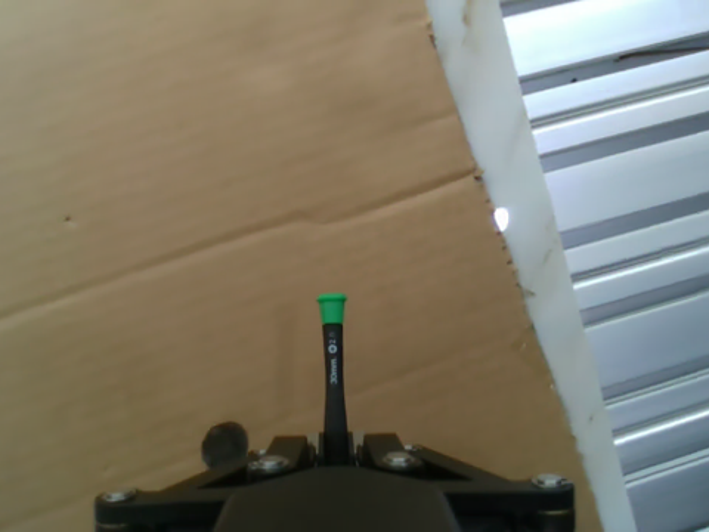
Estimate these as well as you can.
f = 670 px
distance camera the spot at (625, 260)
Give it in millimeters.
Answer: 340 millimetres.
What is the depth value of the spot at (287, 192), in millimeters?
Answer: 310 millimetres.
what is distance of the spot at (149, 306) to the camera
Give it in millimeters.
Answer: 302 millimetres.
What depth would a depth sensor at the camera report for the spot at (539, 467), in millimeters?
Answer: 325 millimetres.
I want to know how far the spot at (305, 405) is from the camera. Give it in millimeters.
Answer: 310 millimetres.
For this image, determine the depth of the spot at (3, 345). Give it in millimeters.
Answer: 294 millimetres.
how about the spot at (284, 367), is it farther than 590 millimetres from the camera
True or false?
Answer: False.
